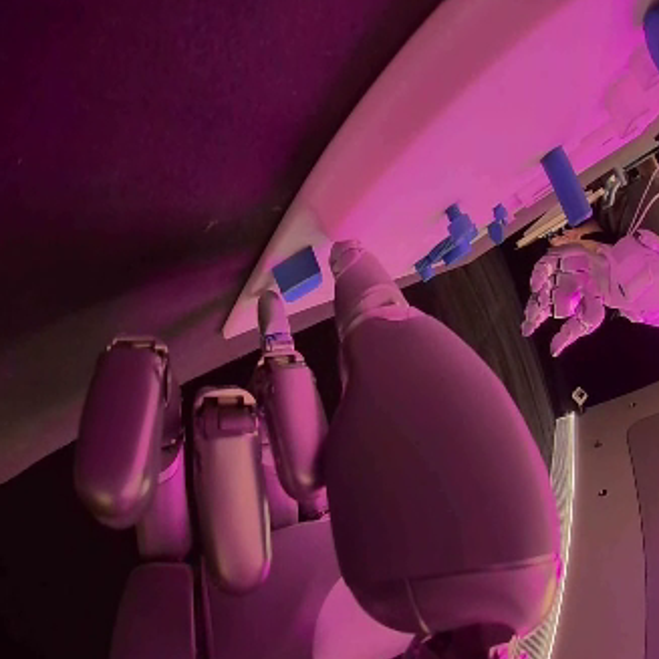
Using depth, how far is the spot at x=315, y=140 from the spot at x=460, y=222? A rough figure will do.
9 cm
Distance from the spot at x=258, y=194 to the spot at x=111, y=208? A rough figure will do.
5 cm
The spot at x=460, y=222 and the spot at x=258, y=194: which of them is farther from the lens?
the spot at x=460, y=222
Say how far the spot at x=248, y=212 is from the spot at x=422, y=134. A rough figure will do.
6 cm
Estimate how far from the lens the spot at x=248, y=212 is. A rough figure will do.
9 cm
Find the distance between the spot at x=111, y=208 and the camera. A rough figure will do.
6 cm
